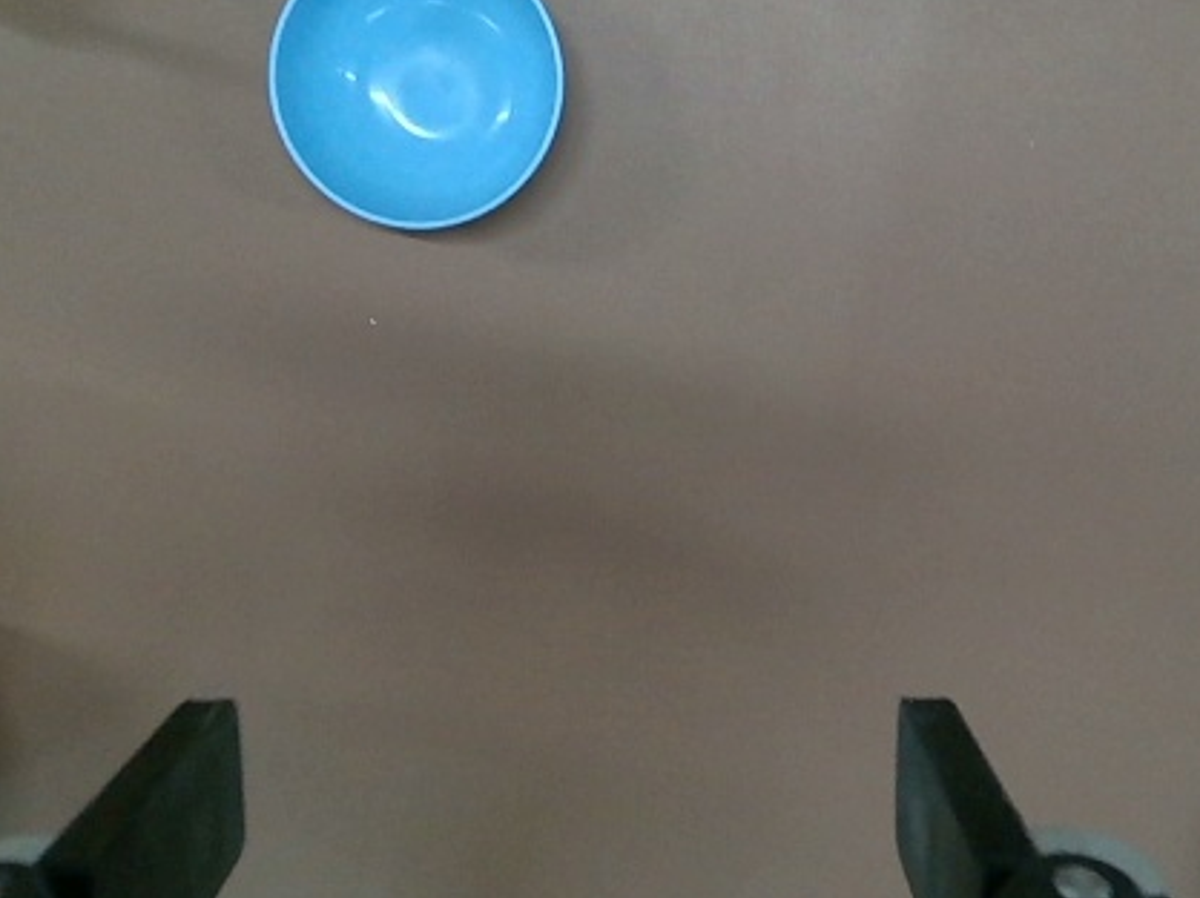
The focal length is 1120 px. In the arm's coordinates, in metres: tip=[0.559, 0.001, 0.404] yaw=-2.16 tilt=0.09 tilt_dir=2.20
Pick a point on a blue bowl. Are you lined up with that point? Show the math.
Blue bowl: pixel (414, 47)
Where the gripper would land: (647, 290)
Gap right in the picture ≈ -0.110 m
Gap up in the picture ≈ 0.123 m
Picture right, in the arm's axes = (cos(yaw), sin(yaw)) = (cos(-2.16), sin(-2.16)) = (-0.556, -0.831)
Picture up, in the arm's axes = (-sin(yaw), cos(yaw)) = (0.831, -0.556)
Move = gap right × picture right + gap up × picture up = -0.110 × (-0.556, -0.831) + 0.123 × (0.831, -0.556) = (0.163, 0.023) m
Target = tip + move = (0.559, 0.001) + (0.163, 0.023) = (0.722, 0.024) m
Distance to move = √(0.163² + 0.023²) = 0.165 m
Lined up (within 0.02 m)? 0.165 ≥ 0.02, so no
